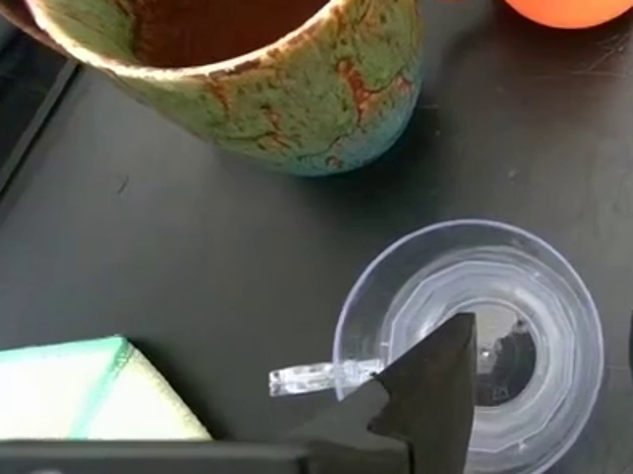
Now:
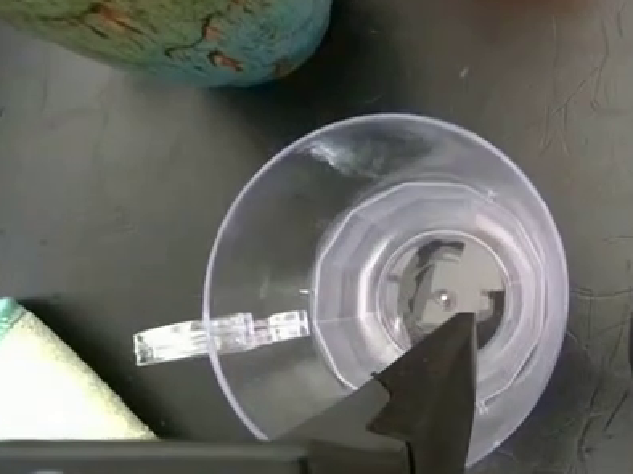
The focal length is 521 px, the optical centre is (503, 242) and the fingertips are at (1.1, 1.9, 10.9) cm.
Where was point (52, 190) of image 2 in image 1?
[161, 246]
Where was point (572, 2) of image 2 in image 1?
[601, 125]
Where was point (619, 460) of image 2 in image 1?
out of view
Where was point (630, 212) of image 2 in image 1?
out of view
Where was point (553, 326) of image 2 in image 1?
[581, 387]
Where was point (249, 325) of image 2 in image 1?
[355, 369]
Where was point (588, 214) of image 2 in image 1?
[613, 294]
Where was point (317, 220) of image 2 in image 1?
[389, 289]
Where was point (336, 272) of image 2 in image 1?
[403, 328]
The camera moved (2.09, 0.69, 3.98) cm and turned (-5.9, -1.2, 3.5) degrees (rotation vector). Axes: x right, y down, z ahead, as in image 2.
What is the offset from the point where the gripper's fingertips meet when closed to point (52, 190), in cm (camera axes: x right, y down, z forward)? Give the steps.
Same point in image 1: (161, 246)
Lens distortion: small
Corrected for the turn = (161, 246) rotated by (5.9, 1.2, -3.5) degrees = (175, 213)
Parallax in x = 175 − 52 = 123 px
Pixels from centre = 175 − 503 = -328 px
Depth = (focal length × move right − pixels from centre × move ahead) / parallax = (521 × 2.09 − (-328) × 3.98) / 123 = (1088.89 − (-1305.44)) / 123 = 2394.33 / 123 = 19.5 cm
Right of the camera ≈ -17.2 cm
Down from the camera ≈ -2.0 cm
From the fingertips = (right, down, depth) − fingertips = (-17.2, -2.0, 19.5) − (1.1, 1.9, 10.9) = (-18.3, -3.9, 8.6) cm
If I closed now, would that point be between the fingertips? no
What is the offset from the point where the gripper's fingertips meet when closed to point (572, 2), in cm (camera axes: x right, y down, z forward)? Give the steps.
Same point in image 1: (601, 125)
Lens distortion: small
Corrected for the turn = (601, 125) rotated by (5.9, 1.2, -3.5) degrees = (606, 60)
Parallax in y = 60 − 2 = 58 px
Pixels from centre = 60 − 242 = -182 px
Depth = (focal length × move down − pixels from centre × move ahead) / parallax = (521 × 0.69 − (-182) × 3.98) / 58 = (359.49 − (-724.36)) / 58 = 1083.85 / 58 = 18.7 cm
Right of the camera = (x − centre x) × depth / focal length = (572 − 503) × 18.7 / 521 = 2.5 cm
Down from the camera = (y − centre y) × depth / focal length = (2 − 242) × 18.7 / 521 = -8.6 cm
From the fingertips = (right, down, depth) − fingertips = (2.5, -8.6, 18.7) − (1.1, 1.9, 10.9) = (1.4, -10.5, 7.8) cm
If I closed now, would that point be between the fingertips? no
